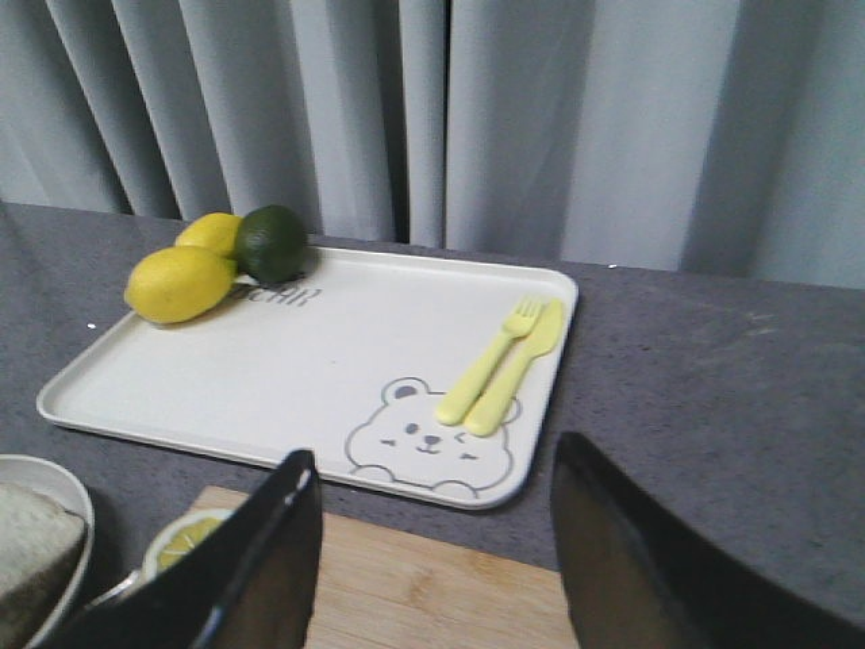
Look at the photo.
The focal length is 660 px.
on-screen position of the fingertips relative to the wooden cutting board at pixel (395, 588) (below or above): above
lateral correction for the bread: left
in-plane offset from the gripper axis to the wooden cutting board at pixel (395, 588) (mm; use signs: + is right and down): (-22, +188)
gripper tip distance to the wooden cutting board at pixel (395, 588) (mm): 260
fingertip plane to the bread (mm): 191
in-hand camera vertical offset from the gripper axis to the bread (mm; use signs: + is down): +166
